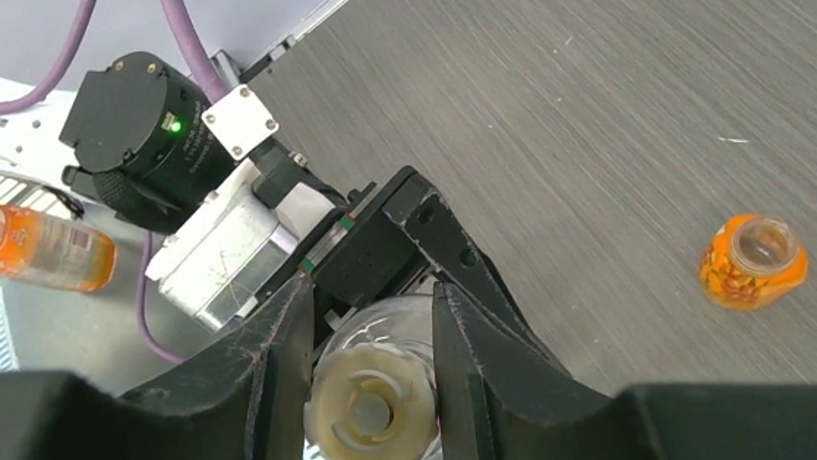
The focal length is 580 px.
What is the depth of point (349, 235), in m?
0.228
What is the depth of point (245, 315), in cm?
18.4
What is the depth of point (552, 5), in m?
0.609
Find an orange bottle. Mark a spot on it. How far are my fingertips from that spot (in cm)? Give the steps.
Where the fingertips would meet: pixel (375, 292), depth ≈ 14.9 cm
Orange bottle: pixel (753, 264), depth ≈ 38.0 cm
Ahead = object depth − fingertip depth = 38.0 − 14.9 = 23.1 cm
Right of the fingertips ≈ 24.8 cm
Down from the fingertips ≈ 0.9 cm
Total distance = √(ahead² + right² + down²) = √(23.1² + 24.8² + 0.9²) = 33.9 cm
